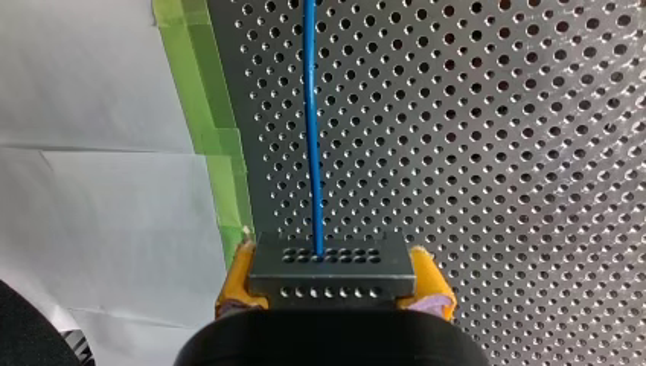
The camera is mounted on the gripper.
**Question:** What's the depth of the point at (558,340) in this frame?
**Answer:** about 18.3 inches

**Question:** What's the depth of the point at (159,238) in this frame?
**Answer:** about 20.7 inches

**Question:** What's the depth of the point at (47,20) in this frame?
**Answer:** about 16.9 inches

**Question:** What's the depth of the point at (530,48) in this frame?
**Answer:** about 13.7 inches

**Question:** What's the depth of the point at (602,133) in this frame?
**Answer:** about 14.3 inches

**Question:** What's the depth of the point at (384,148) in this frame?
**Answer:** about 16.1 inches

